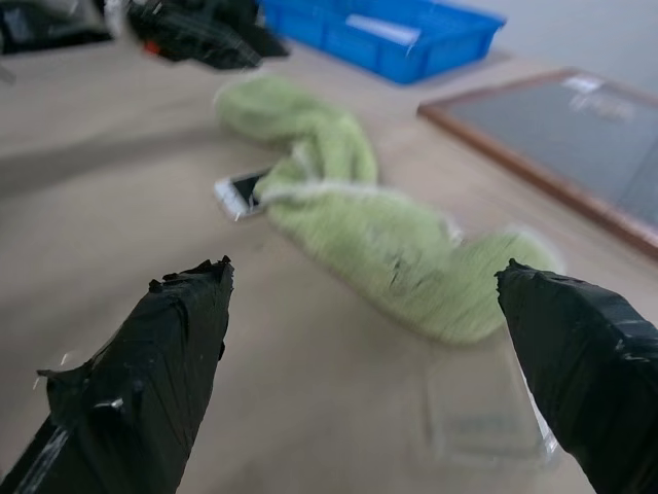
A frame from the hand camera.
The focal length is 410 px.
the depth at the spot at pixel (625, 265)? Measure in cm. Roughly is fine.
28

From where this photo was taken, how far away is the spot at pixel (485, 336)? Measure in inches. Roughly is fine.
9

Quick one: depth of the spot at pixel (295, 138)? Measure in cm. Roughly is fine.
37

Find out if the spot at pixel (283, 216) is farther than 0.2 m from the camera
Yes.

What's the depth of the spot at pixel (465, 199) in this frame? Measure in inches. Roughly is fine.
13

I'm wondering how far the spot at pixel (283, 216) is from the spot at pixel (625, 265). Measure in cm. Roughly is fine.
24

